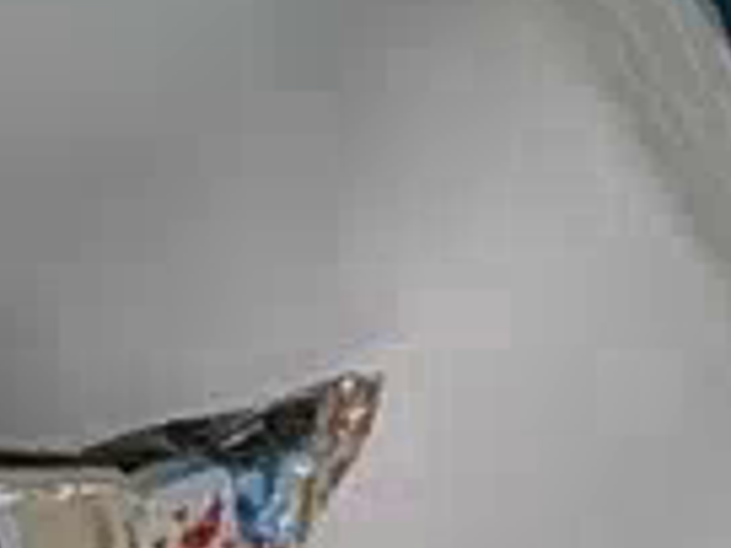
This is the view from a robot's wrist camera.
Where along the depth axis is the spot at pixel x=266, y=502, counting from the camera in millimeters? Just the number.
261
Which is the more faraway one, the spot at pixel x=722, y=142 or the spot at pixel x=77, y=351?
spot at pixel x=722, y=142
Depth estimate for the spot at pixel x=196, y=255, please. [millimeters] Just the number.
349
